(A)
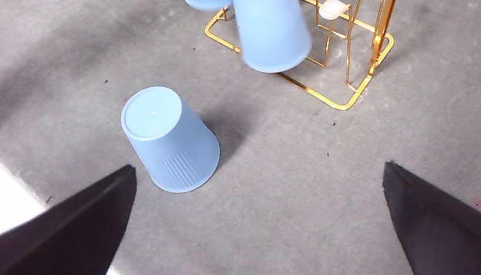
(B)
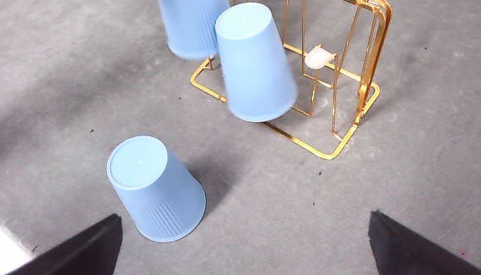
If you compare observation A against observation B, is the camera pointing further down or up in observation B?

up

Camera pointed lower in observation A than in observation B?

yes

